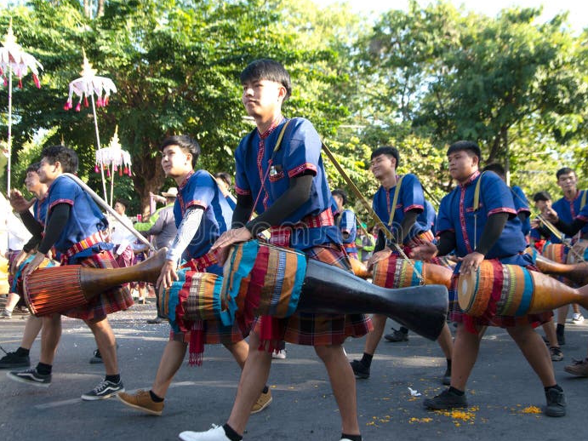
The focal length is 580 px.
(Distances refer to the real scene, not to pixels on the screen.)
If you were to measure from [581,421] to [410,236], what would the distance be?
2505 millimetres

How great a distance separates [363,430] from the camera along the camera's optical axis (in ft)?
11.0

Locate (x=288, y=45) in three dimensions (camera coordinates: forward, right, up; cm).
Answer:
(1874, -19, 562)

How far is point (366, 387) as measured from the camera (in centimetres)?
440

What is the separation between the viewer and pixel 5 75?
12649 mm

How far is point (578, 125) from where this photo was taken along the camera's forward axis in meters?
20.2

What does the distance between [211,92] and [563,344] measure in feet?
39.2

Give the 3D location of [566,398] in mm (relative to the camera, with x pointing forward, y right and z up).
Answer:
(3998, 1894, -1240)

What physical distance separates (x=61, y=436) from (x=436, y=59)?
22480mm

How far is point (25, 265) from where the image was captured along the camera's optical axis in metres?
4.42

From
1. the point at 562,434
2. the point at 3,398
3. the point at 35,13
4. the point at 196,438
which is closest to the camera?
the point at 196,438

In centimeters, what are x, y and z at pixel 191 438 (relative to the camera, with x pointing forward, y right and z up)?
(271, -47, -101)

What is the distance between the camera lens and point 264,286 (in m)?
2.51

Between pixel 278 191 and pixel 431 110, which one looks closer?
pixel 278 191

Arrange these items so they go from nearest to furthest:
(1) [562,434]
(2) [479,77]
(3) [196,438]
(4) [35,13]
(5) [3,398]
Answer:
(3) [196,438] < (1) [562,434] < (5) [3,398] < (4) [35,13] < (2) [479,77]

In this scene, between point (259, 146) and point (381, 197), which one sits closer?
point (259, 146)

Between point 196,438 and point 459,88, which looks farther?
point 459,88

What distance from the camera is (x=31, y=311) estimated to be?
153 inches

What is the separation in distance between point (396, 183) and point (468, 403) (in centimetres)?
229

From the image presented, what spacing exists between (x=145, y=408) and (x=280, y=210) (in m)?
1.75

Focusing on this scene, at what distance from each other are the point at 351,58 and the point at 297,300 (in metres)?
24.4

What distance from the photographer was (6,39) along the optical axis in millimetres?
10919

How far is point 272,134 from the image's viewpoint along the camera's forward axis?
2.97 m
